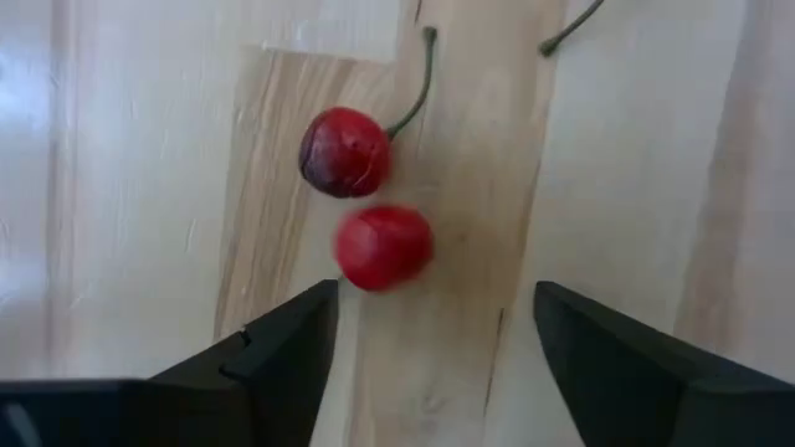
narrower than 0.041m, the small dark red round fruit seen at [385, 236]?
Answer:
yep
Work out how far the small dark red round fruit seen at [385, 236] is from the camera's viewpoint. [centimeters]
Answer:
About 9.1cm.
